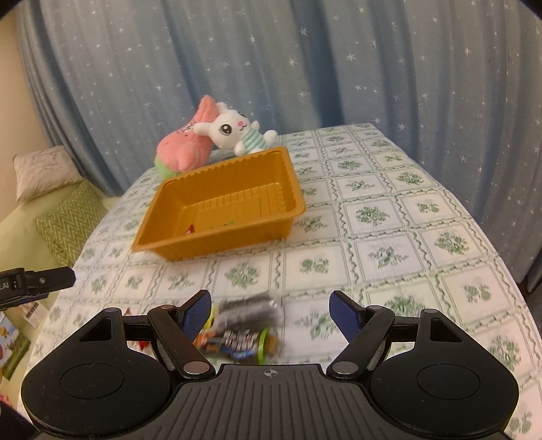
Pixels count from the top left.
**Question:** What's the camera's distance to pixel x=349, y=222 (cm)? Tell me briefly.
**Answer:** Roughly 38.0 cm from the viewpoint.

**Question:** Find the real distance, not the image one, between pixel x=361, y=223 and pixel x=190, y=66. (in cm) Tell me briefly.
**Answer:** They're about 89.2 cm apart.

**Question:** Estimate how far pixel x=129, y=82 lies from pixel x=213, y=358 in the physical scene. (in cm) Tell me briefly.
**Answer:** I'd say 111.4 cm.

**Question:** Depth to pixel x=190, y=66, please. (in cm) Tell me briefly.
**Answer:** Estimated at 79.9 cm.

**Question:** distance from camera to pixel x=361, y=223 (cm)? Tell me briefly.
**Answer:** Around 37.4 cm.

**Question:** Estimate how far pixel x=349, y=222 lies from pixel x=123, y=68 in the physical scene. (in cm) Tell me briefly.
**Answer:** I get 109.6 cm.

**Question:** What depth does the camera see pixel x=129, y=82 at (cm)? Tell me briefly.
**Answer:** 82.1 cm, roughly.

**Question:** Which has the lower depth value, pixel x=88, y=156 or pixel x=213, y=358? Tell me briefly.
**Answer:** Pixel x=213, y=358 is closer.

